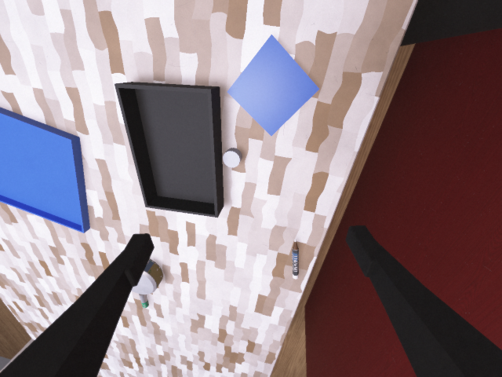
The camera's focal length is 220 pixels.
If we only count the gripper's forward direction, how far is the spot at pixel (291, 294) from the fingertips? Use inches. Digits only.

6.8

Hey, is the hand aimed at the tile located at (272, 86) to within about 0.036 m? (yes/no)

no

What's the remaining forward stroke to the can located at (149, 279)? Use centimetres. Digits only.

19.8

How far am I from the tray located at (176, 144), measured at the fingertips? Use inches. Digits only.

9.7

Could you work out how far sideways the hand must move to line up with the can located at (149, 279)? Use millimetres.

196 to the left

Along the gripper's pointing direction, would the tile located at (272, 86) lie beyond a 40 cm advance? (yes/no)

no

